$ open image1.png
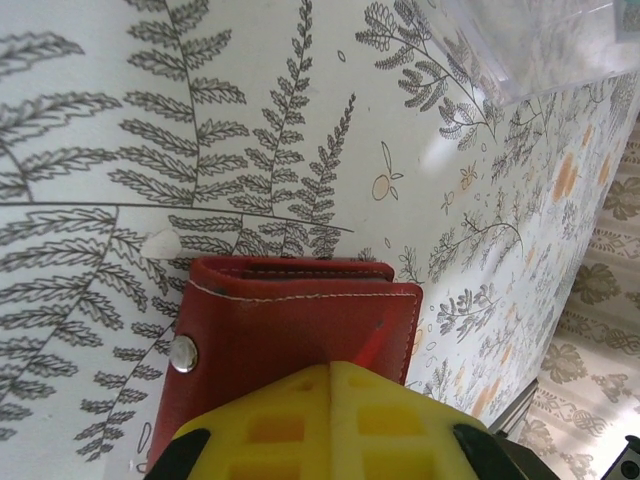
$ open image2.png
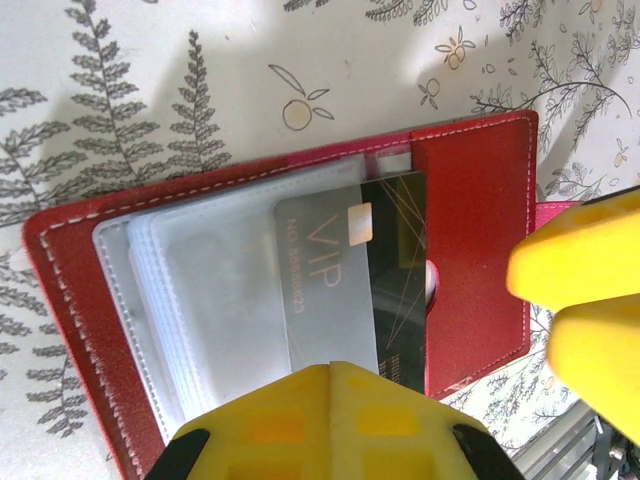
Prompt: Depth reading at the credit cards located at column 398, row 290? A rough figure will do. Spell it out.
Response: One hundred twenty-one millimetres

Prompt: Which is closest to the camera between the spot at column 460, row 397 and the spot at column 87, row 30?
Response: The spot at column 87, row 30

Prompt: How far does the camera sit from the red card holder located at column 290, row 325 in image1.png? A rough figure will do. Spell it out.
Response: Eighty millimetres

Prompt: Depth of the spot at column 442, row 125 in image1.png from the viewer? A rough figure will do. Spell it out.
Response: One hundred thirty-four millimetres

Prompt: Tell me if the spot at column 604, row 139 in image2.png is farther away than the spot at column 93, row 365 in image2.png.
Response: Yes

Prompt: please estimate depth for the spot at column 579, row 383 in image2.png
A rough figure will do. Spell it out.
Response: Eighty millimetres

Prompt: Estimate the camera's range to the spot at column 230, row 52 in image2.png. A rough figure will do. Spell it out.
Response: Ninety millimetres

